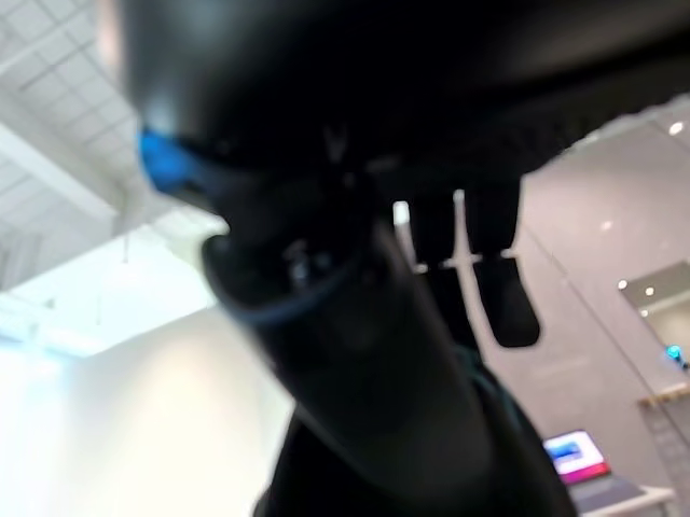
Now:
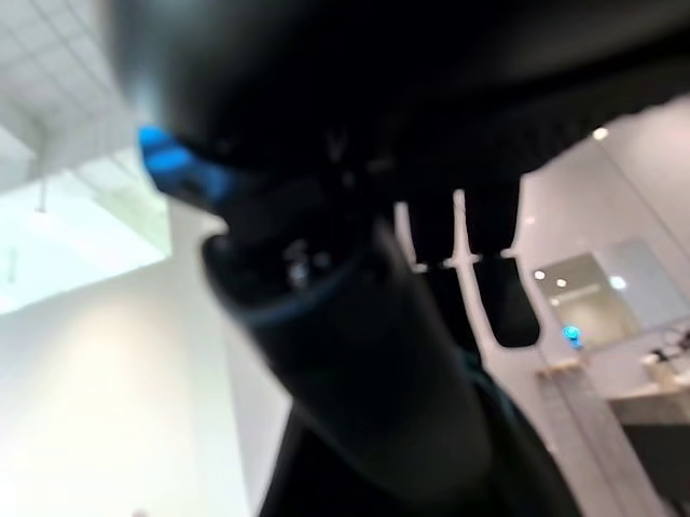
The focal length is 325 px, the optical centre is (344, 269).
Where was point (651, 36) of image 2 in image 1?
on the gripper
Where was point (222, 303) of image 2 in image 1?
on the gripper
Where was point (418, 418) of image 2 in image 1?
on the gripper
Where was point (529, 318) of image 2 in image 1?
on the gripper
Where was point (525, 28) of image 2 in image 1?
on the gripper
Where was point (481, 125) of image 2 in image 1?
on the gripper
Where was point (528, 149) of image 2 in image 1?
on the gripper
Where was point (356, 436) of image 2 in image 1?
on the gripper
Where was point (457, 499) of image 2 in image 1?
on the gripper
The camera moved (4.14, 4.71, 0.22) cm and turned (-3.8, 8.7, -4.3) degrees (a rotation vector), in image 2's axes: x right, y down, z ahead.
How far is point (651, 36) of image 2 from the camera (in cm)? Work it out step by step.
Match in image 1: it moves with the camera, so can't triangulate
Estimated depth ≈ 4.3 cm
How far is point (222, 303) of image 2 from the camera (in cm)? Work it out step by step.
Match in image 1: it moves with the camera, so can't triangulate
Estimated depth ≈ 6.2 cm
